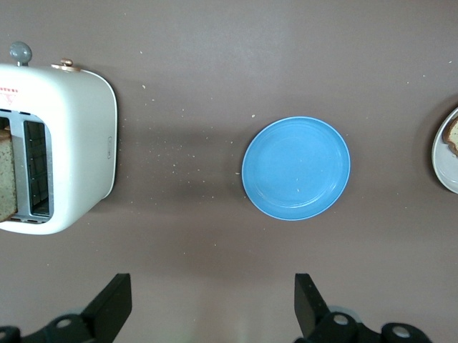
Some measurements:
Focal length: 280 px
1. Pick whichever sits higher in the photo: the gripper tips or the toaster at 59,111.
The toaster at 59,111.
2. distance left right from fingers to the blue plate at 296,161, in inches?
Right: 5.2 in.
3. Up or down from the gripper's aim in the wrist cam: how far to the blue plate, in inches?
Up: 2.2 in.
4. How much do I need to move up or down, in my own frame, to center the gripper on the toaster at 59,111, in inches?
Up: 4.9 in.
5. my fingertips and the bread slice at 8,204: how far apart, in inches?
13.3 in.
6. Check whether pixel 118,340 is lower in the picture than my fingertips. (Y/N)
Y.
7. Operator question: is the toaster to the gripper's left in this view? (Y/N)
Y.
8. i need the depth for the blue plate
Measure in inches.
20.5 in.
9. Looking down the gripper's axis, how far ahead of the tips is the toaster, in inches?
7.0 in.
